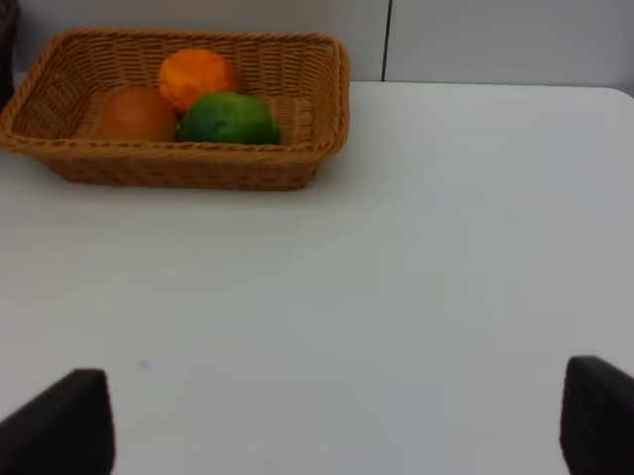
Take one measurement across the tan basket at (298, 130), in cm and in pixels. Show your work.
Actual span ≈ 29.3 cm
Edge pixels: (8, 103), (349, 114)
Span in the image = √((349 − 8)² + (114 − 103)²) = 341 px
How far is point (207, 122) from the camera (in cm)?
51.8
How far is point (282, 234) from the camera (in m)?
0.520
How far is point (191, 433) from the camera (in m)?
0.398
